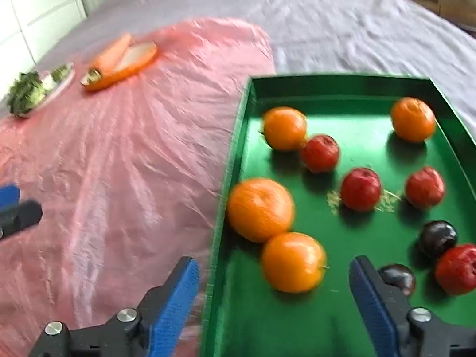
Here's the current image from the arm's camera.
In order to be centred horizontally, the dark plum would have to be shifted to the left.
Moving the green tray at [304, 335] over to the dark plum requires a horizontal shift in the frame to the right.
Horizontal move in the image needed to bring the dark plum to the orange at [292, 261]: left.
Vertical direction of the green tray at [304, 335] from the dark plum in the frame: down
